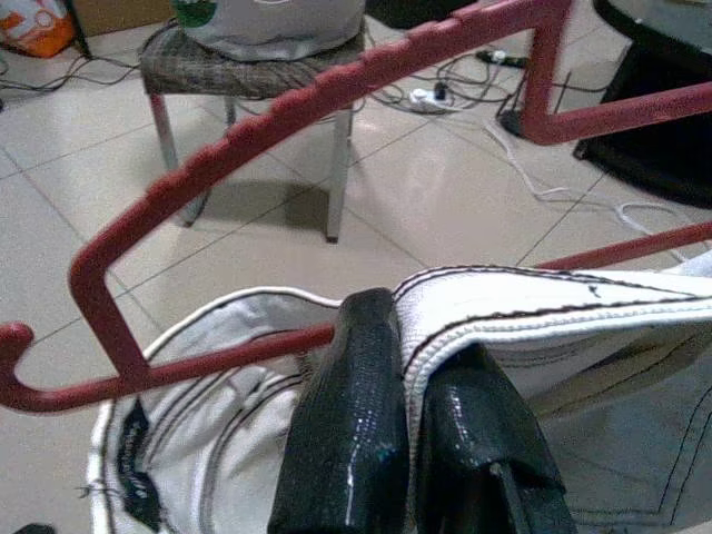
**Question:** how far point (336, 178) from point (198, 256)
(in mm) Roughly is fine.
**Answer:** The distance is about 370 millimeters.

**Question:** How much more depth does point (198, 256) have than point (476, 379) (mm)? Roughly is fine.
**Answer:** 981 millimeters.

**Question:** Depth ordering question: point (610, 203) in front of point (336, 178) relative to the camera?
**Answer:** no

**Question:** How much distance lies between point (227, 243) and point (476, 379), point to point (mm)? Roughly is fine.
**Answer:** 1071 millimeters or so.

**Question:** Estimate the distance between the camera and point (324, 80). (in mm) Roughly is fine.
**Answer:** That's 131 millimeters.

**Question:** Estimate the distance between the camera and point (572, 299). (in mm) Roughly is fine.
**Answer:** It's about 78 millimeters away.

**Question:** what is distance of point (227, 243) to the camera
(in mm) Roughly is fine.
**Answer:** I'd say 1078 millimeters.

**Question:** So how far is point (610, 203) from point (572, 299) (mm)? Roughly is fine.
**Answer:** 1467 millimeters

